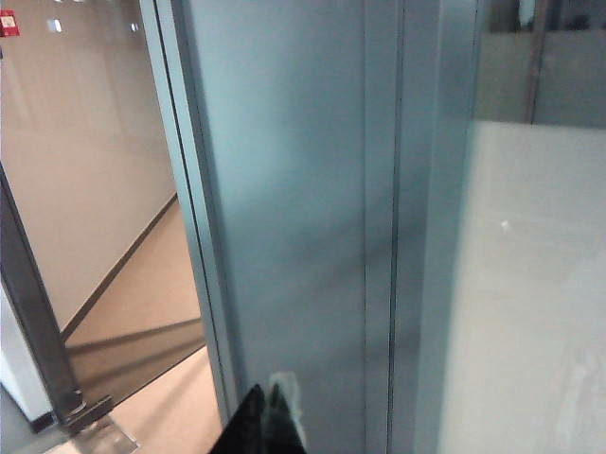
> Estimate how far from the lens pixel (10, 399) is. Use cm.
It's 147 cm away.
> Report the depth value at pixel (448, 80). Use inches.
Somewhere near 11 in.
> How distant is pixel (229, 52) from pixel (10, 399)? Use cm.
Looks like 163 cm.
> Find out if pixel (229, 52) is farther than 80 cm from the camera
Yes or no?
no
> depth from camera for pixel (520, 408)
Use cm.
About 36 cm from the camera.
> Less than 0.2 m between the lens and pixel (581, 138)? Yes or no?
no
